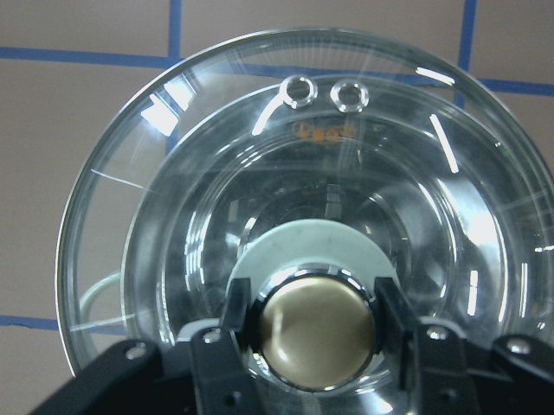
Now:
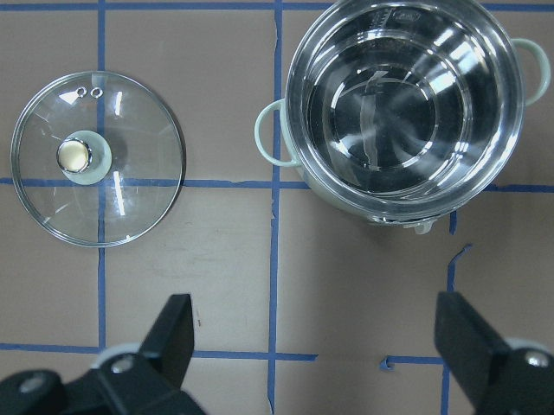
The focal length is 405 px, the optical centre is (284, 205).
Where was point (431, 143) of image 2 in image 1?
hidden
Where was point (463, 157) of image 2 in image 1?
hidden
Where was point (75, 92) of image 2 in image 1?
out of view
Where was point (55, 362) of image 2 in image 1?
out of view
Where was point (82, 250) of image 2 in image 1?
out of view
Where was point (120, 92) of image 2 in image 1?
out of view
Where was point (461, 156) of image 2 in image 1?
hidden
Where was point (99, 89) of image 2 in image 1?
out of view
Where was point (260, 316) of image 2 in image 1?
out of view
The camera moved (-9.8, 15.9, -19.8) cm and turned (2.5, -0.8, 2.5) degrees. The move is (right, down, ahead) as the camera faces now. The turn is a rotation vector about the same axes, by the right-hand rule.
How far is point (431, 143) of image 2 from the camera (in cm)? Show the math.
Match in image 1: hidden, so can't triangulate
Depth by eye ~ 49.6 cm
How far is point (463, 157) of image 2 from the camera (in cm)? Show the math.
Match in image 1: hidden, so can't triangulate
Depth by eye ~ 45.1 cm
